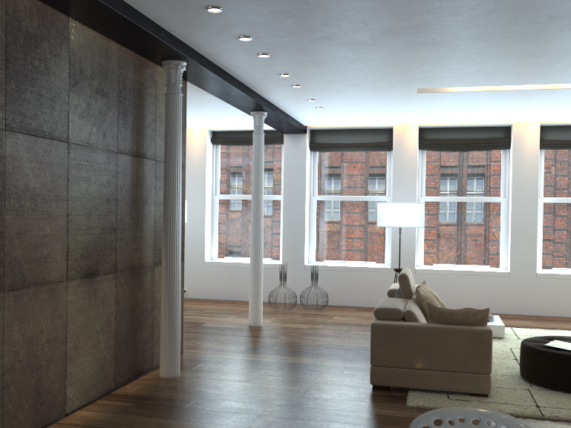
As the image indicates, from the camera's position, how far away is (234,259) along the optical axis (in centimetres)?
1177

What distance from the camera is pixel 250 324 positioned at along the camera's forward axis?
8870mm

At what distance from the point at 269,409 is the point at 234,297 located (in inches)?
253

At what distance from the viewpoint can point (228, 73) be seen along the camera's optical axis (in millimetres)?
6965

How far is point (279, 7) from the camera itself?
4762 mm

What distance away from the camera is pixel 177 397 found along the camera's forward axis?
17.5 ft

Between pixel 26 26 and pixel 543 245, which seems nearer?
pixel 26 26

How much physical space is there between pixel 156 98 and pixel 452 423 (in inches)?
152

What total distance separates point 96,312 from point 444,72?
4.17 metres

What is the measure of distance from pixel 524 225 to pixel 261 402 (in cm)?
658

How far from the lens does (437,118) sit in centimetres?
993

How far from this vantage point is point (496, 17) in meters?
4.95

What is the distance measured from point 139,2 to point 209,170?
7064 mm

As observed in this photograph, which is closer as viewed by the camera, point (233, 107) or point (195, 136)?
point (233, 107)

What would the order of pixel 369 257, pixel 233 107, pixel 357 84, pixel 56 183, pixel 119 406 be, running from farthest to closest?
pixel 369 257
pixel 233 107
pixel 357 84
pixel 119 406
pixel 56 183

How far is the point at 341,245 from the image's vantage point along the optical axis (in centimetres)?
1135

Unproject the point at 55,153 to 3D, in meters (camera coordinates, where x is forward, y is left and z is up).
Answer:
(4.58, 1.61, 0.43)

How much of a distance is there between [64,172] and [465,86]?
4.73 meters

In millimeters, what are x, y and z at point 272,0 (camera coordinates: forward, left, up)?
(4602, 94, 1485)

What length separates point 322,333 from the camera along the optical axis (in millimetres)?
8427

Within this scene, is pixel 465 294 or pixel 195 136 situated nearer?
pixel 465 294

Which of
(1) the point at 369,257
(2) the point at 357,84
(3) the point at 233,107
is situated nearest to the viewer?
(2) the point at 357,84

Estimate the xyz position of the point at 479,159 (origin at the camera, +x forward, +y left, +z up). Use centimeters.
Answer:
(1089, -317, 90)
